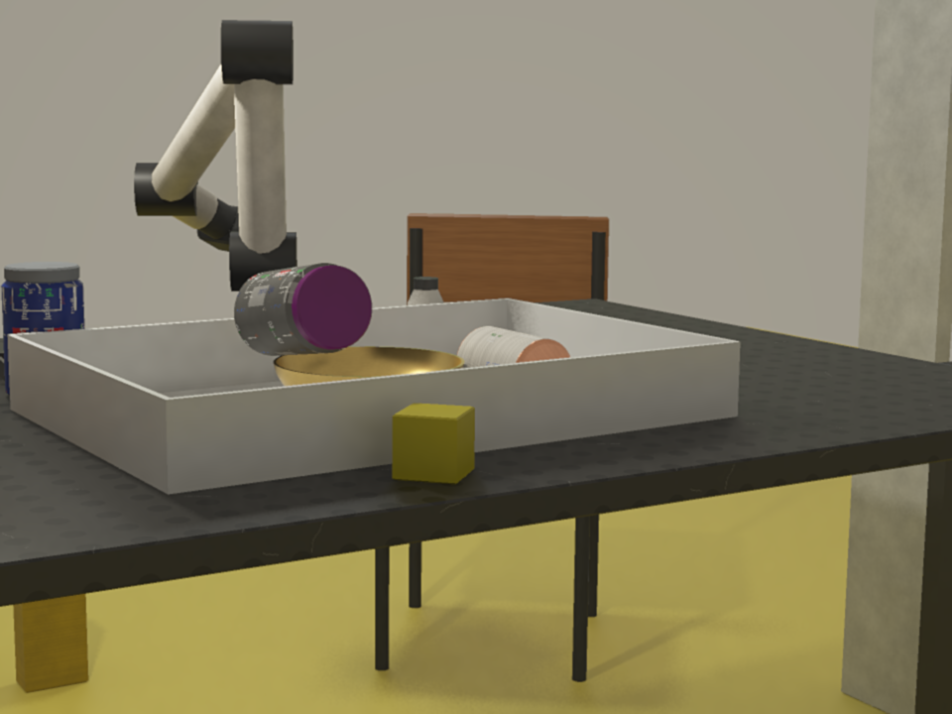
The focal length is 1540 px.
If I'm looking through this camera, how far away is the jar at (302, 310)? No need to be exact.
about 142 centimetres
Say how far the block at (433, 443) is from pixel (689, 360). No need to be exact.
about 35 centimetres
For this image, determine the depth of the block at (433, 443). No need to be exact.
about 124 centimetres
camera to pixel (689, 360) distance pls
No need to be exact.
about 149 centimetres
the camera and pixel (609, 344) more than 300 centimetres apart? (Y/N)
N
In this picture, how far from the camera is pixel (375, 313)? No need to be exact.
about 174 centimetres
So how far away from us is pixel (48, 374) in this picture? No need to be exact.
about 142 centimetres
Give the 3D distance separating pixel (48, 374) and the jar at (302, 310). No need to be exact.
about 24 centimetres
